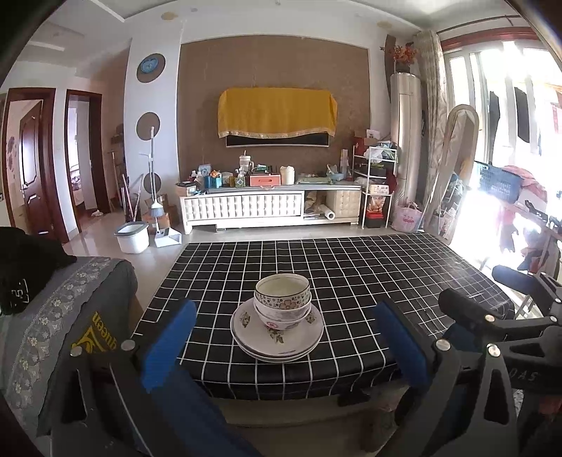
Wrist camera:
Prompt: Pixel (432, 130) vs pixel (271, 418), which is nearer the lens?
Response: Pixel (271, 418)

Prompt: Which object lies further away from the lens, pixel (281, 236) or pixel (232, 345)?
Response: Pixel (281, 236)

Prompt: How far away does pixel (294, 399) sit from the point where this was shot?
Response: 0.35 m

Prompt: Pixel (142, 111) is how far from the camera?
Response: 1.68 m

Prompt: Please determine how far apart pixel (281, 236) and pixel (271, 418) are.
Response: 1.57 m

Prompt: What's the range from the camera to pixel (273, 59)?
Response: 1.71 m

Prompt: Pixel (232, 345) from pixel (294, 399), distance?
Response: 0.18 m

